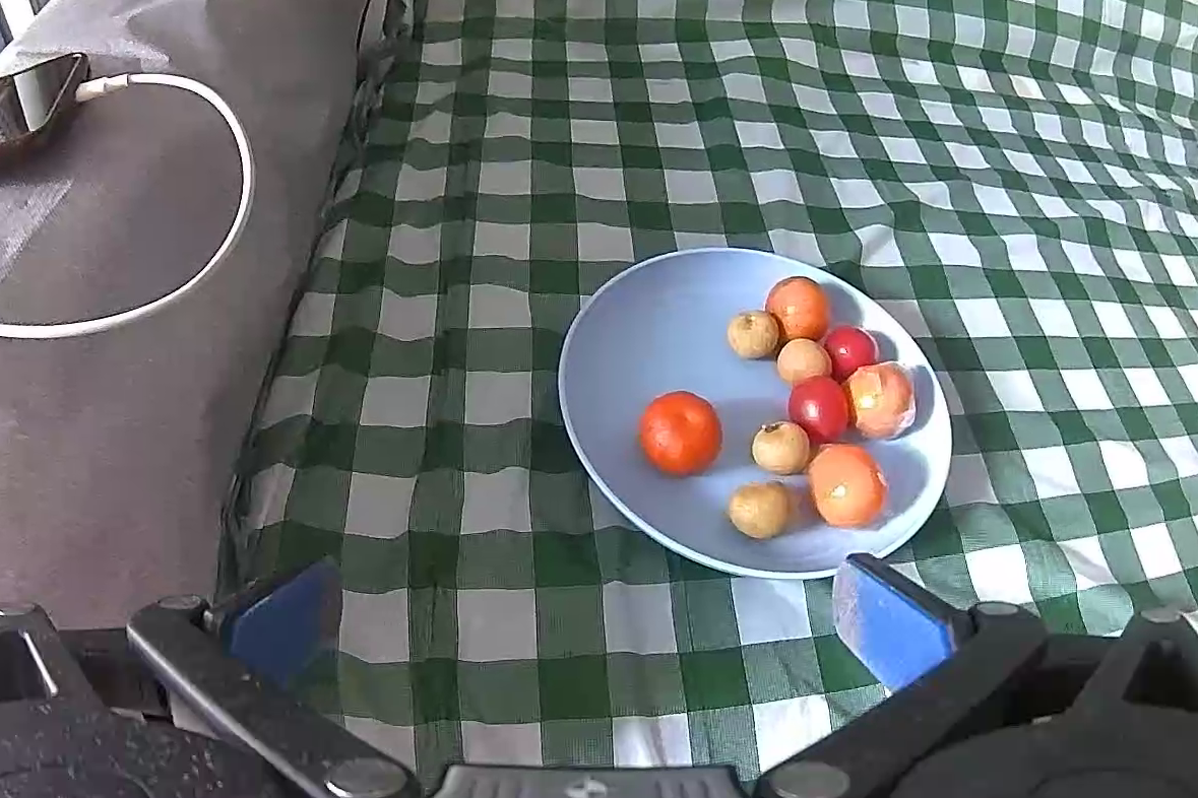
Planning a pinch grasp on the bare orange at <680, 431>: how wide is it? Use millimetres. A rough figure will do. around 37 millimetres
I'd like the distance from the camera to the grey covered armrest at <104, 269>. Use millimetres. A rough figure will do. around 221 millimetres
Report the depth value at the checked cloth at <919, 56>. Use millimetres. A rough figure will do. around 592 millimetres
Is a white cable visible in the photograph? Yes, a white cable is visible at the left.
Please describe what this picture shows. A two-fingered gripper is positioned before a light blue plate of small round orange, red and tan items on a green and white checked cloth, with a device and a white cable on a grey surface to the left.
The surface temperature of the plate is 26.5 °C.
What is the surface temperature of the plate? The surface temperature of the plate is 26.5 °C.
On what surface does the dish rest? A green and white checked cloth.
